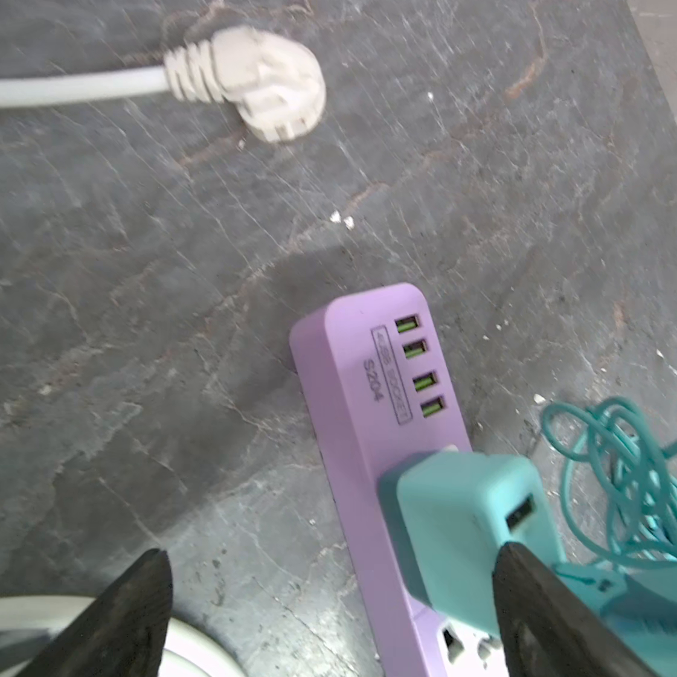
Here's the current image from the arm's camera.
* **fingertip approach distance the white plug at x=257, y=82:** 102 millimetres
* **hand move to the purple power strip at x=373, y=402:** 15 millimetres right, then 6 millimetres up, then 59 millimetres forward
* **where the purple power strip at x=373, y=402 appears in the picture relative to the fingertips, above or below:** above
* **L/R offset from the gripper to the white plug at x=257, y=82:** 25 millimetres left
